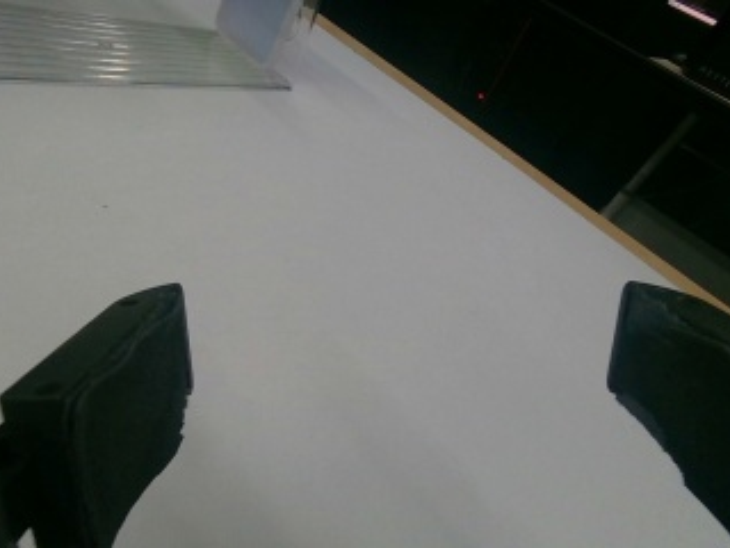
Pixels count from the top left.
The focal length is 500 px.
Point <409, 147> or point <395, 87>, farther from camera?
That's point <395, 87>.

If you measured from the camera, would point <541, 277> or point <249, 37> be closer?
Closer: point <541, 277>

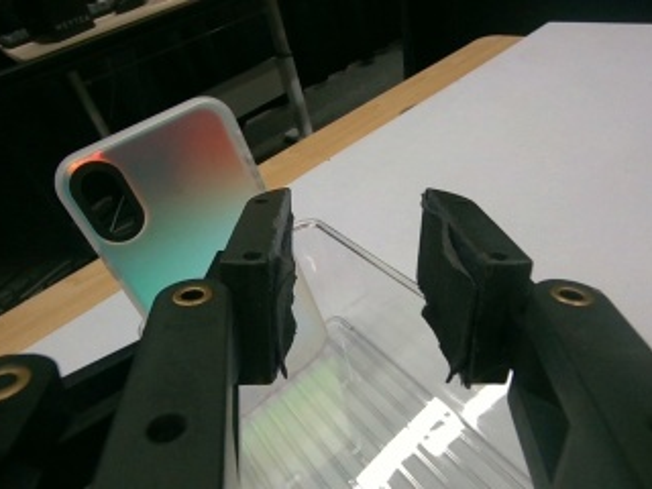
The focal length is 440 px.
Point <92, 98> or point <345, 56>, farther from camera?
That's point <345, 56>.

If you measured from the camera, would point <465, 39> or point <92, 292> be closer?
Closer: point <92, 292>

